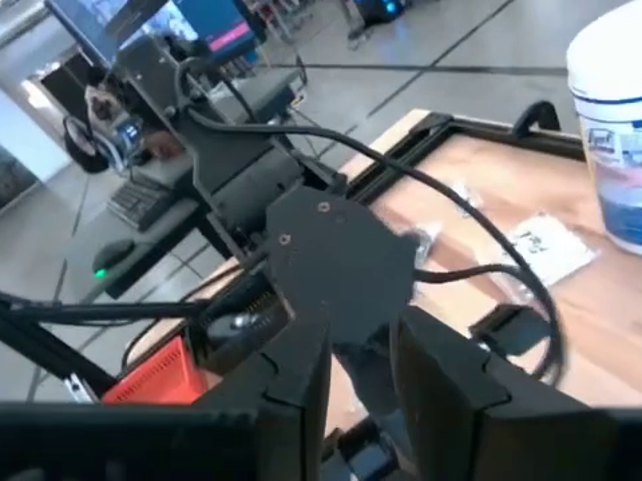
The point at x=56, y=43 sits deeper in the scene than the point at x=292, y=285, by 4.22 meters.
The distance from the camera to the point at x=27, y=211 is 4.95 meters.
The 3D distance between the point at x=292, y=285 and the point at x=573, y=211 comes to 0.45 meters.
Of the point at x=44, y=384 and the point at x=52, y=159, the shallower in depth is the point at x=44, y=384.
